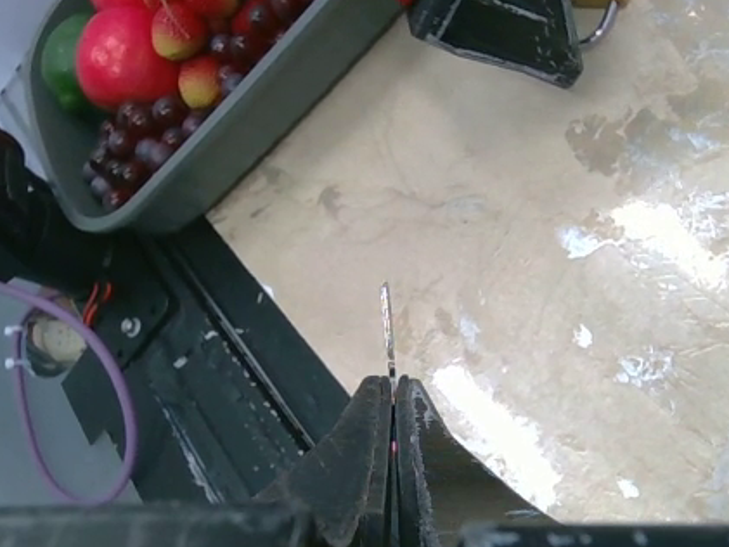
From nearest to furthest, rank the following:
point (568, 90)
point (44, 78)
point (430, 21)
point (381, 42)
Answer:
1. point (430, 21)
2. point (568, 90)
3. point (381, 42)
4. point (44, 78)

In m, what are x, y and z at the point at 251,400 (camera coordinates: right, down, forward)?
(-0.067, 0.076, 0.409)

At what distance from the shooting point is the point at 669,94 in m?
0.32

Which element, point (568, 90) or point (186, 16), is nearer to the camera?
point (568, 90)

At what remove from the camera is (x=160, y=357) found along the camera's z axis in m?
0.46

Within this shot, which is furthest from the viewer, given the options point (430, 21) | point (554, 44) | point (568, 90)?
point (568, 90)

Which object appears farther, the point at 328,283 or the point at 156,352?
the point at 156,352

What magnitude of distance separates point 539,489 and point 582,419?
37 millimetres

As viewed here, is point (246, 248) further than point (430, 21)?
Yes

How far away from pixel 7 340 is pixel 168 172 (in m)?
0.26

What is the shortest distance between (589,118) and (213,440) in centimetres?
28.3

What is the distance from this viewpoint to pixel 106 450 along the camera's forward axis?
464 mm

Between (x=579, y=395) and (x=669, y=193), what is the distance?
10.2 centimetres

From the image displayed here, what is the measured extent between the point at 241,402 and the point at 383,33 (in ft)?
0.81

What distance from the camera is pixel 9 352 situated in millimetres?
567

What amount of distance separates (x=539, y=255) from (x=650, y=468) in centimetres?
11.3

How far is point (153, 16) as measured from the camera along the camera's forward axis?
18.98 inches

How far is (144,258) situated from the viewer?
19.61 inches

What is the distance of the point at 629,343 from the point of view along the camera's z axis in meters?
0.30

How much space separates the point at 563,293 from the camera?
12.71 inches

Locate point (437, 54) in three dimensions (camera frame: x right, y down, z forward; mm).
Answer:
(44, -130, 411)

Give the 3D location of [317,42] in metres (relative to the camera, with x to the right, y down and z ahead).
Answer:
(-0.027, -0.134, 0.406)

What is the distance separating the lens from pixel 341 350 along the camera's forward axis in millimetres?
387
